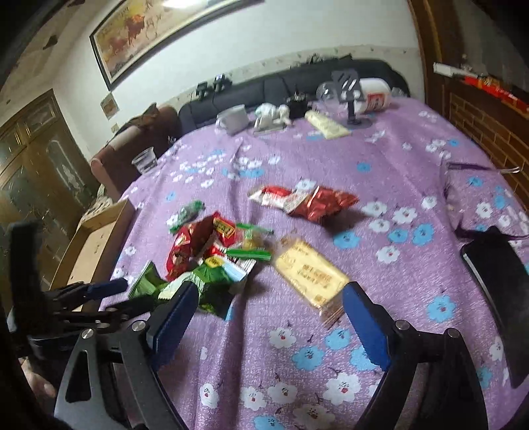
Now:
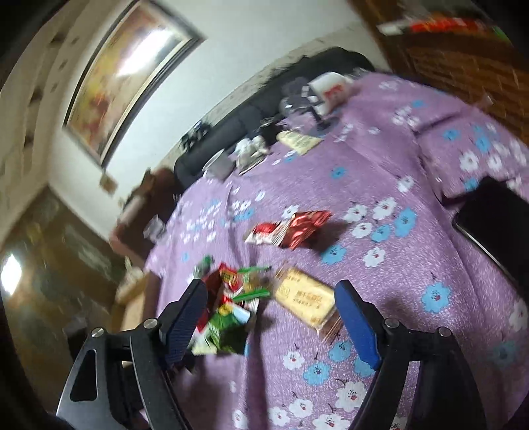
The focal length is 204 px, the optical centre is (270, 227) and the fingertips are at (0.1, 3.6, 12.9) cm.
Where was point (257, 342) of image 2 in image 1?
[242, 308]
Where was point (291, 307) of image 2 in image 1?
[293, 279]
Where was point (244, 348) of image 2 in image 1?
[227, 311]
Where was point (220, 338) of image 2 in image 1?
[202, 292]
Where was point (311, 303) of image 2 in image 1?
[319, 280]
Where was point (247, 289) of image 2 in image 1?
[247, 246]
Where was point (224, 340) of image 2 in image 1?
[207, 297]
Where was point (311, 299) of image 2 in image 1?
[319, 276]
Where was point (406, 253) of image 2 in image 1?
[419, 261]
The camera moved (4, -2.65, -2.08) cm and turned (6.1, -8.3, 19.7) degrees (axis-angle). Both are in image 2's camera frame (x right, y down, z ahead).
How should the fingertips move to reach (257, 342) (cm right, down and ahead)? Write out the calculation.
Same point in image 1: (242, 308)
Lens distortion: noticeable, but triangulation still works here
Without the rotation = (242, 308) rotated by (-6.1, 8.3, -19.7) degrees = (305, 334)
Disparity in x = 305 - 257 = 48 px
Pixels from centre = 305 - 270 = 35 px
Depth = (focal length * move right - pixels from centre * move ahead) / disparity = (204 * 4 - 35 * (-2.08)) / 48 = (816 - (-72.8)) / 48 = 888.8 / 48 = 18.5 cm
Right of the camera ≈ -1.4 cm
Down from the camera ≈ 11.8 cm
From the fingertips = (right, down, depth) - fingertips = (-1.4, 11.8, 18.5) - (0.1, 3.6, 12.9) = (-1.5, 8.2, 5.6) cm
Would the fingertips close on that exact spot? no
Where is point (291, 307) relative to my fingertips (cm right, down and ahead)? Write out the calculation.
Same point in image 1: (293, 279)
Lens distortion: small
Without the rotation = (293, 279) rotated by (-6.1, 8.3, -19.7) degrees = (346, 288)
Disparity in x = 346 - 291 = 55 px
Pixels from centre = 346 - 270 = 76 px
Depth = (focal length * move right - pixels from centre * move ahead) / disparity = (204 * 4 - 76 * (-2.08)) / 55 = (816 - (-158.08)) / 55 = 974.08 / 55 = 17.7 cm
Right of the camera ≈ 2.0 cm
Down from the camera ≈ 7.3 cm
From the fingertips = (right, down, depth) - fingertips = (2.0, 7.3, 17.7) - (0.1, 3.6, 12.9) = (1.9, 3.7, 4.8) cm
Would the fingertips close on that exact spot? no
